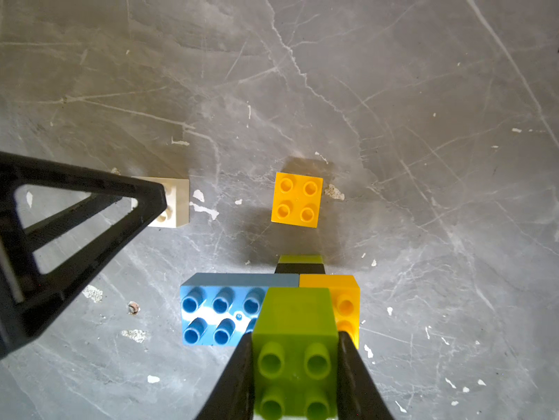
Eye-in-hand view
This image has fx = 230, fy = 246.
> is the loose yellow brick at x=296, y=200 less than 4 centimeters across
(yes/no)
Yes.
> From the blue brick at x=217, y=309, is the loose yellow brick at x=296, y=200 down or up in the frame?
Up.
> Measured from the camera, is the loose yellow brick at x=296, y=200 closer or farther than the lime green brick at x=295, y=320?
Farther.
